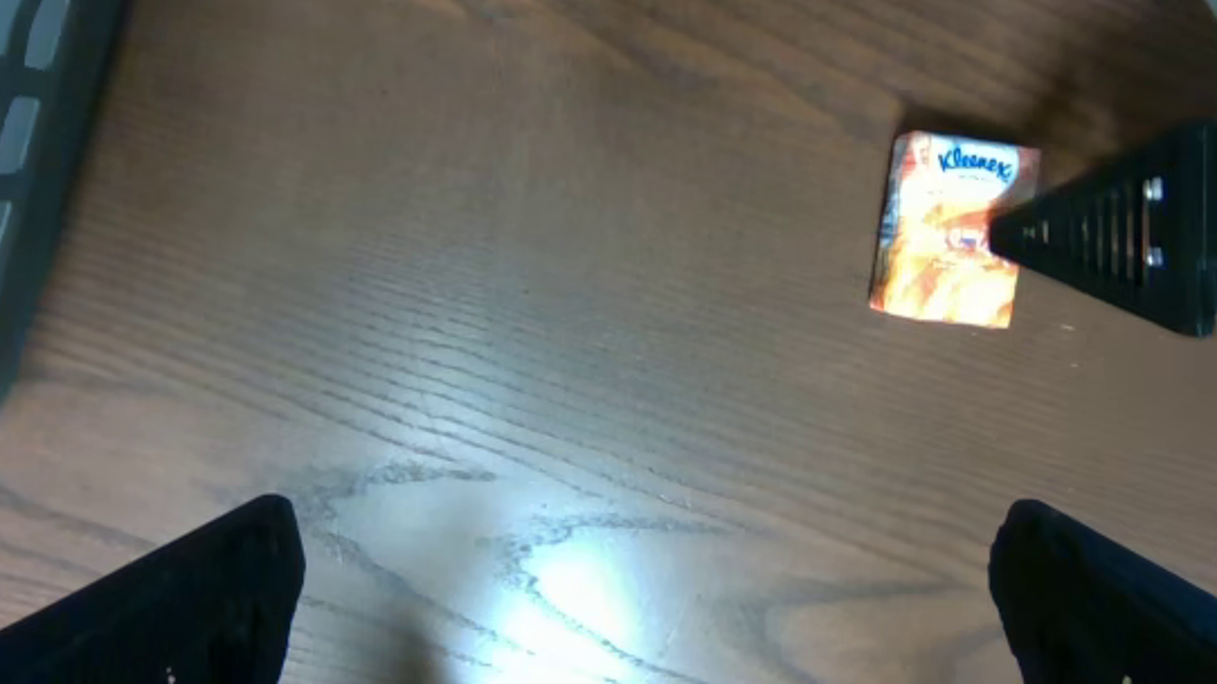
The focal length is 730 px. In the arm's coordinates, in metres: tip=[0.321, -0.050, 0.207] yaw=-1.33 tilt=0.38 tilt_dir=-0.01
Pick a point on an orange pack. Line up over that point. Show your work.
Orange pack: at (943, 280)
Spot straight below the gripper: (588, 315)
Error right in the image: about 0.144 m
Error up in the image: about 0.018 m
Image right, in the arm's axes = (cos(yaw), sin(yaw)) = (cos(-1.33), sin(-1.33)) = (0.238, -0.971)
Image up, in the arm's axes = (-sin(yaw), cos(yaw)) = (0.971, 0.238)
Move = error right * image right + error up * image up = 0.144 * (0.238, -0.971) + 0.018 * (0.971, 0.238) = (0.052, -0.136) m
Target = tip + move = (0.321, -0.050) + (0.052, -0.136) = (0.373, -0.186) m
Distance to move = sqrt(0.052^2 + (-0.136)^2) = 0.146 m
Already lined up (within 0.02 m)? 0.146 >= 0.02, so no
